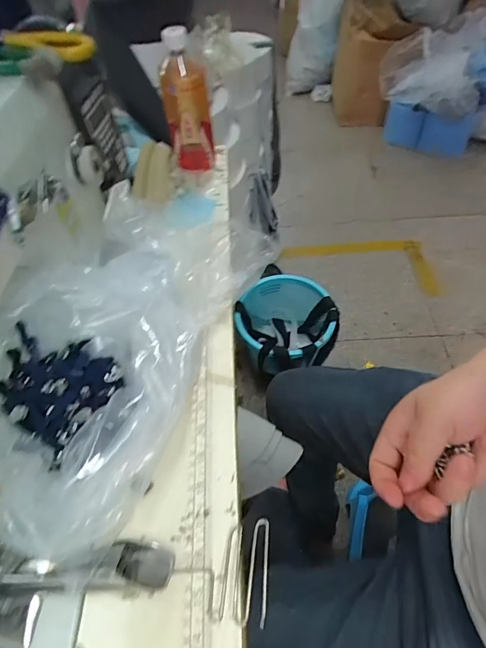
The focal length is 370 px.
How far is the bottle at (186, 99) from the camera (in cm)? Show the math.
Edge pixels: (175, 25), (195, 172)
Real size ≈ 21.9 cm
Size in the image = √((195 - 175)² + (172 - 25)²) = 148 px
Depth = focal length × real size / size in the image = 370 × 21.9 / 148 = 54.7 cm
